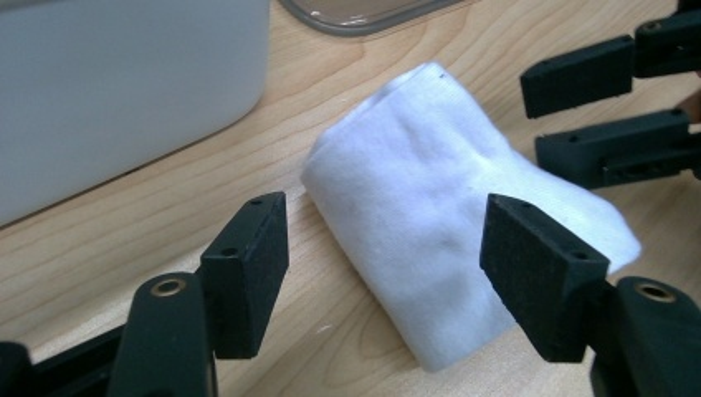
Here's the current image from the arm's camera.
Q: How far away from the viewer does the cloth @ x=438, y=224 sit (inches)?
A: Roughly 7.3 inches.
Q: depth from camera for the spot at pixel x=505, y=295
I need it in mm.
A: The camera is 99 millimetres from the spot at pixel x=505, y=295.
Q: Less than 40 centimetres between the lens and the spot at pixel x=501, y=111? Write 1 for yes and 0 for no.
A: 1
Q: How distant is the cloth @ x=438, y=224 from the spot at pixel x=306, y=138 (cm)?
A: Just about 11.7 centimetres.
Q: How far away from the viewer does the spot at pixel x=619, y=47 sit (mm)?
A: It's 208 millimetres away.
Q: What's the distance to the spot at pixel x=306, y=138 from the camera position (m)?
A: 0.253 metres or so.
